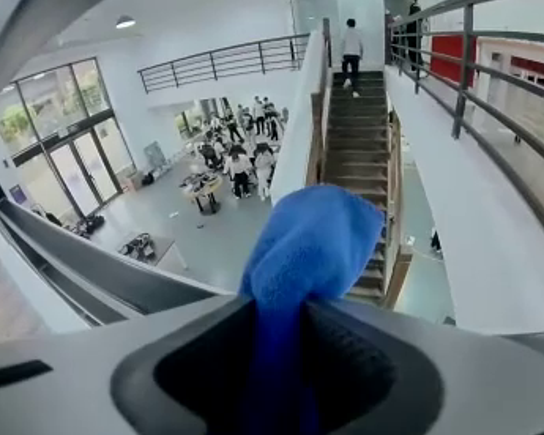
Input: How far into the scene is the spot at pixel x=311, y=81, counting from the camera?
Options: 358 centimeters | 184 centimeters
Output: 358 centimeters
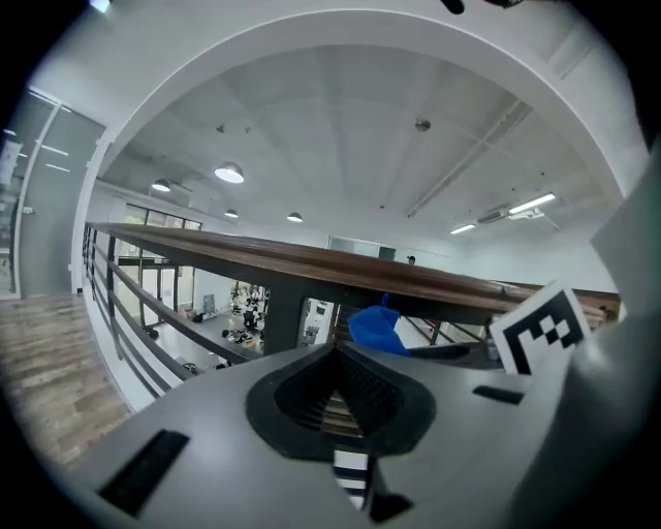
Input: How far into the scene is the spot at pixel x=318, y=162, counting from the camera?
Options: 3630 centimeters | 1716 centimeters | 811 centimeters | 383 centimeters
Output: 383 centimeters
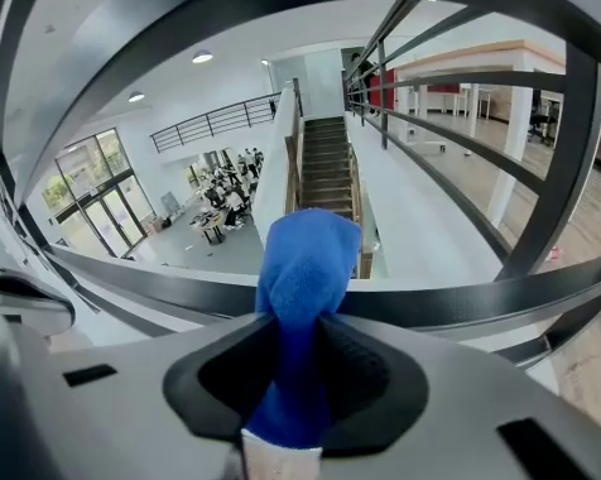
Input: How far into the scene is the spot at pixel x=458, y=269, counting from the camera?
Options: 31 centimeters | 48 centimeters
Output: 48 centimeters
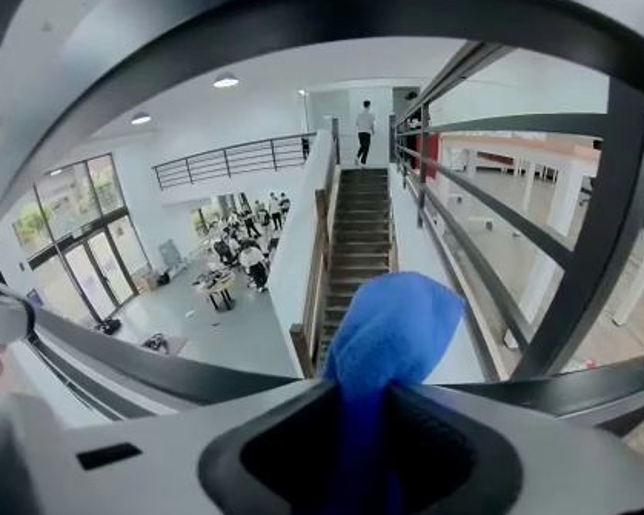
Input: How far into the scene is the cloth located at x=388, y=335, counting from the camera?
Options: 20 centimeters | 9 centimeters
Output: 9 centimeters
